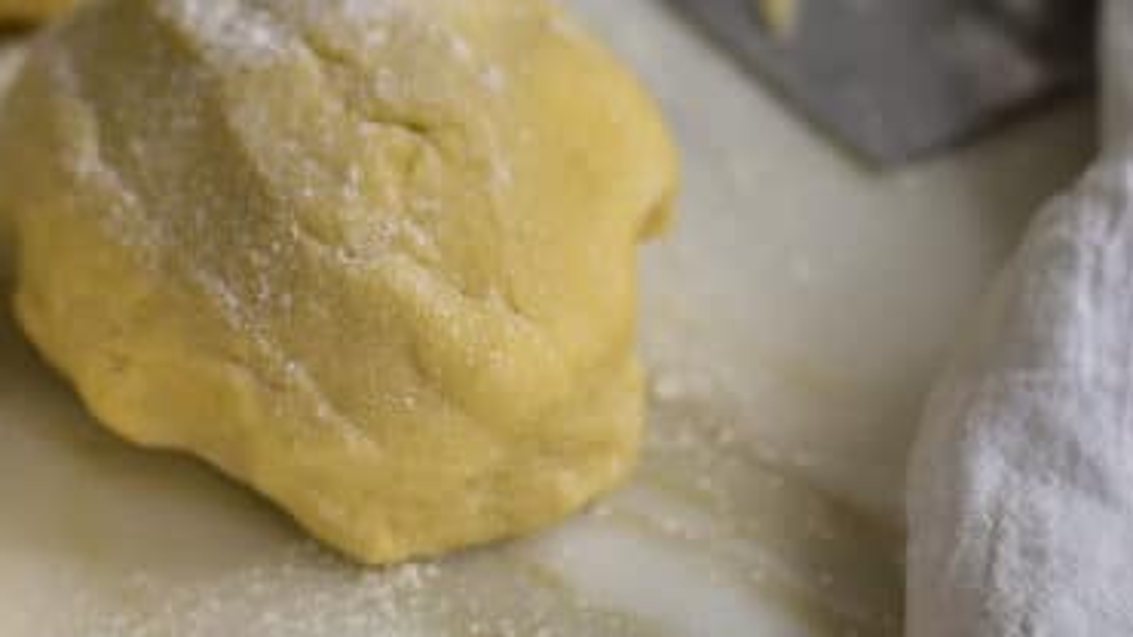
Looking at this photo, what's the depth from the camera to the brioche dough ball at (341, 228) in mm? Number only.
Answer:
488
